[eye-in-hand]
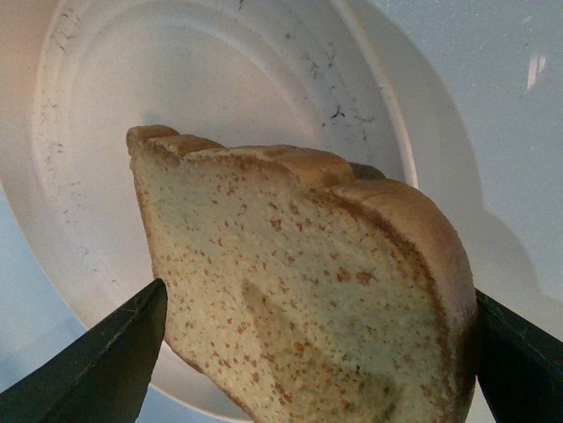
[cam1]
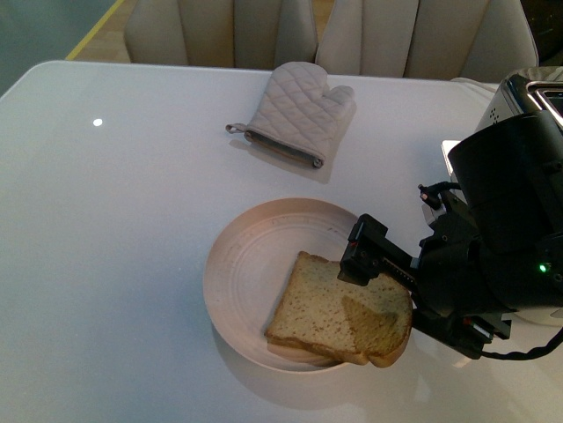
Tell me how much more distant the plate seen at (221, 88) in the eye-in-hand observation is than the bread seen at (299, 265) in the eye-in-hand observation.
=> 1.6 in
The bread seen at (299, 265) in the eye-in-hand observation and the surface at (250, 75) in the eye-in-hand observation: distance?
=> 3.1 in
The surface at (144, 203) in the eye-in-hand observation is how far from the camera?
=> 6.2 in
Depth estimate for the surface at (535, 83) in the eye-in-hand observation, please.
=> 4.1 in
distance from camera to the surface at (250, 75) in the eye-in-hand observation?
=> 5.3 in
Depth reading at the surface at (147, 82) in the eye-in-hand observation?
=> 6.3 in
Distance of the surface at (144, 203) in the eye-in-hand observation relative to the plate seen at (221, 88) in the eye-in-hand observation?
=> 2.4 in
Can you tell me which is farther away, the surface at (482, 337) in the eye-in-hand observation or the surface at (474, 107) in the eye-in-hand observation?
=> The surface at (474, 107) in the eye-in-hand observation
